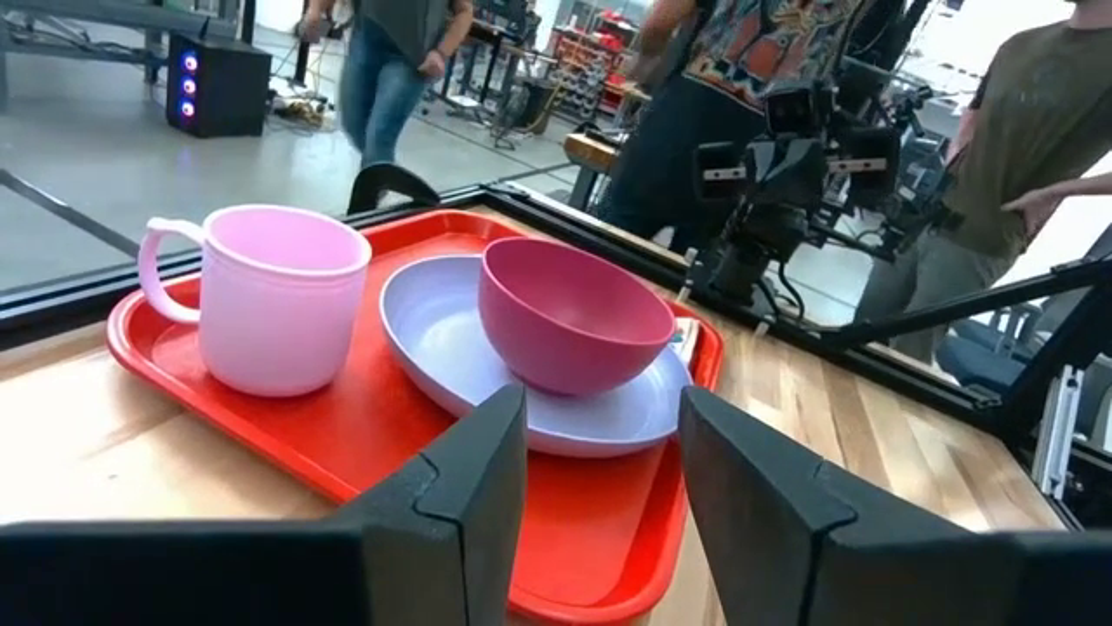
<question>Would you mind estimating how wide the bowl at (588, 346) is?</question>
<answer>about 4.9 inches</answer>
